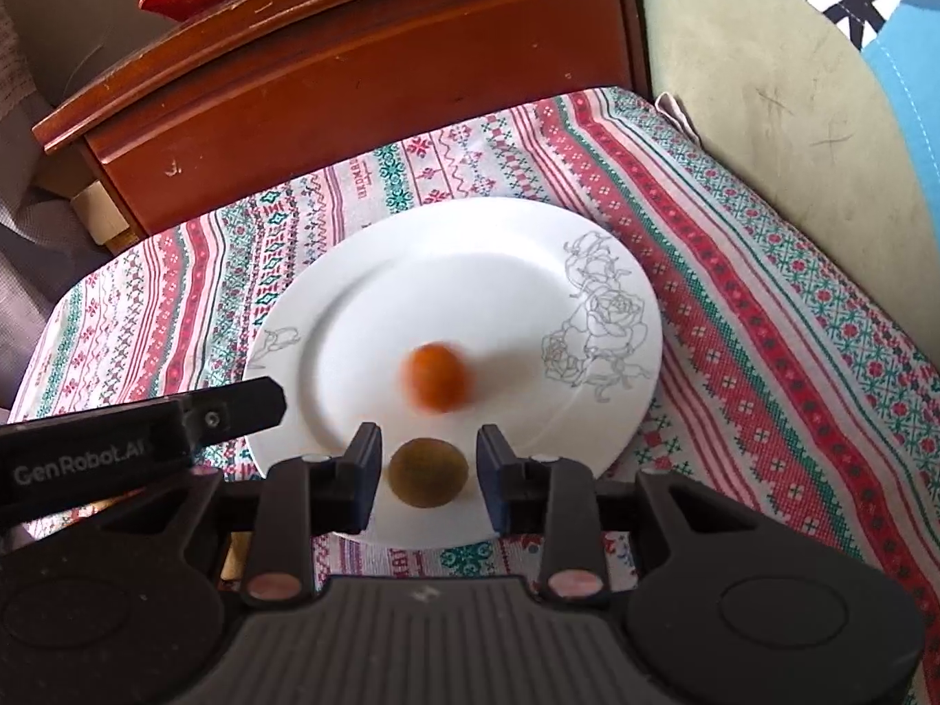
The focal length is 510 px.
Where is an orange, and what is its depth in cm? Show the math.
Pixel: (436, 377)
Edges: (425, 344), (447, 412)
Apparent size = √((447 - 425)² + (412 - 344)²) = 71 px
Physical size ≈ 3.1 cm
Depth = focal length × physical size / apparent size = 510 × 3.1 / 71 = 22.3 cm
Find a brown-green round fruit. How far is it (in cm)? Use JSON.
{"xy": [428, 472], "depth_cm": 14.2}
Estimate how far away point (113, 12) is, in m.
0.57
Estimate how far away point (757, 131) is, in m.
0.24
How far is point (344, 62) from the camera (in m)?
0.33
